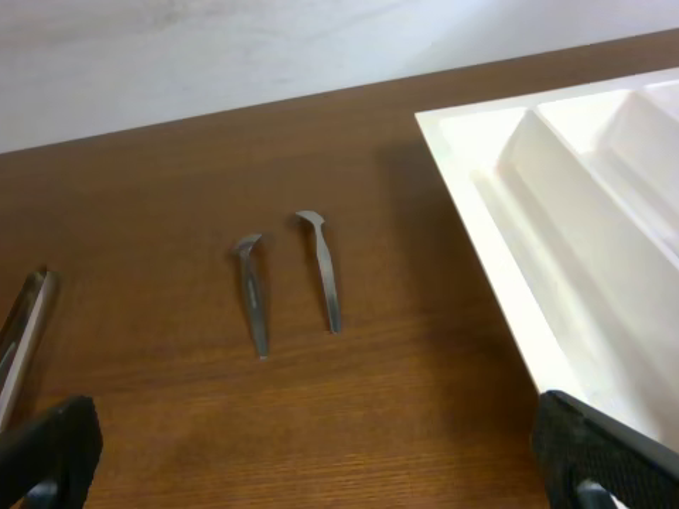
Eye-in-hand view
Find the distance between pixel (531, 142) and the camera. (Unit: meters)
Estimated at 0.379 m.
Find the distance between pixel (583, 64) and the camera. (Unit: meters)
Estimated at 0.540 m.
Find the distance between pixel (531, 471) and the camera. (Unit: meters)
Estimated at 0.220 m.
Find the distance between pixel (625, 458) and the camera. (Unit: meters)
Estimated at 0.070 m.
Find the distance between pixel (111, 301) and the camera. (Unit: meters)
Estimated at 0.347 m.
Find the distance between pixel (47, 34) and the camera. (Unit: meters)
Estimated at 0.519 m.
